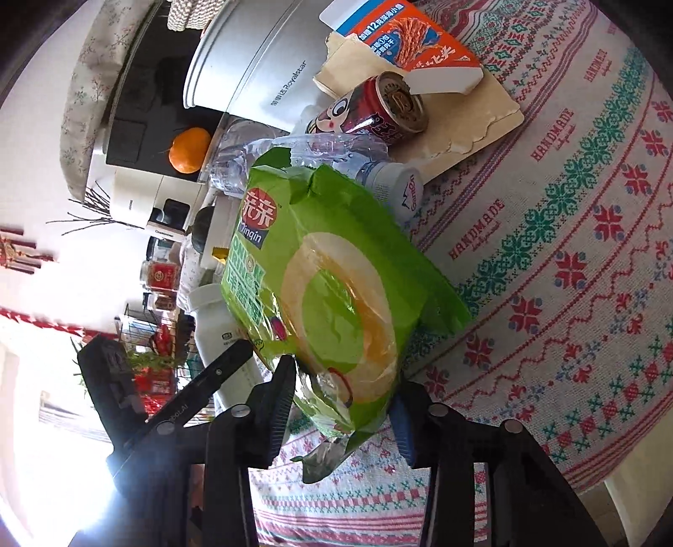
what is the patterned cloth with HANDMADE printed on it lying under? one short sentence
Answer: It is under the snack bag, the bottle, the can and the cardboard packaging.
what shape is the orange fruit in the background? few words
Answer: Round, like a ball
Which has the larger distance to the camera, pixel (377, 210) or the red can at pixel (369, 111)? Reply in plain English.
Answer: Of pixel (377, 210) and the red can at pixel (369, 111), the more distant from the viewpoint is the red can at pixel (369, 111).
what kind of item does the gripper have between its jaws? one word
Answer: Bag
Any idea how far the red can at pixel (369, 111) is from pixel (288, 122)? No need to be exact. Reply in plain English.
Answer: A string stretched from the red can at pixel (369, 111) to pixel (288, 122) would measure 173mm.
